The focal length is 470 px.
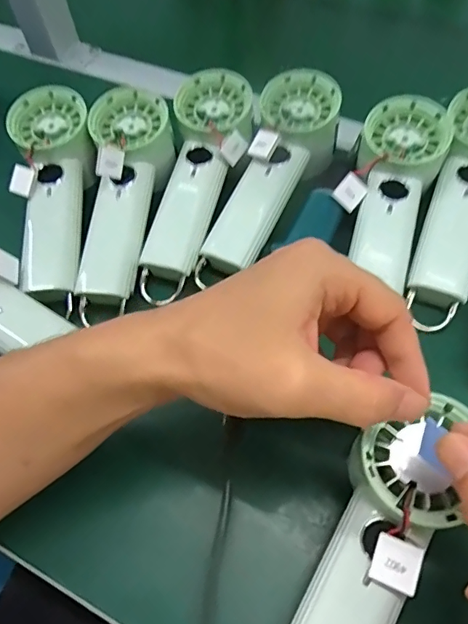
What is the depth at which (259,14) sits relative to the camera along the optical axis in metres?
0.875

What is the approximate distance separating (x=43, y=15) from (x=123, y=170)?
0.786 ft

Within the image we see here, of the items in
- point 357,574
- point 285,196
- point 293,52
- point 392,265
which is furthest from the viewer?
point 293,52

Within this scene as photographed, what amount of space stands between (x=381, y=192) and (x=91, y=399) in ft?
0.845

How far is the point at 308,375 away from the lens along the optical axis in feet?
0.578

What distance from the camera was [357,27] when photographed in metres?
0.783

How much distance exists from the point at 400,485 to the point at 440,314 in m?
0.143

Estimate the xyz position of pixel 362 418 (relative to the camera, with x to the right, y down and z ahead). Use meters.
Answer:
(0.051, 0.042, 0.187)

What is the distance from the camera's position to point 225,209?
0.364 meters

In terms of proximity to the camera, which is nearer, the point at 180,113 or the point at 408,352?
the point at 408,352

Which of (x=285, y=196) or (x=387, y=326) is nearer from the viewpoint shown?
(x=387, y=326)

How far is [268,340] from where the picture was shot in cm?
18.5

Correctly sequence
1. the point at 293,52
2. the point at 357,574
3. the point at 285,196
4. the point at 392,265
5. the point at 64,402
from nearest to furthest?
the point at 64,402 < the point at 357,574 < the point at 392,265 < the point at 285,196 < the point at 293,52

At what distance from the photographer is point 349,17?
30.75 inches

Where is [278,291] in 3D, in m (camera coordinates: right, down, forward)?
(0.018, -0.009, 0.195)

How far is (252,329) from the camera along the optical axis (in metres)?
0.189

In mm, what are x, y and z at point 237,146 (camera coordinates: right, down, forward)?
(3, -128, 367)

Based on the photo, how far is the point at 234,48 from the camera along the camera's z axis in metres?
0.917

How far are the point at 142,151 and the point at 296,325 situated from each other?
235 millimetres

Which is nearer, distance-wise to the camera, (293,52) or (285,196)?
(285,196)

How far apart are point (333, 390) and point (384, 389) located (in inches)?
1.01

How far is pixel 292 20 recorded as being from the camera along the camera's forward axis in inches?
33.64

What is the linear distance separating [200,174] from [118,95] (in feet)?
0.307
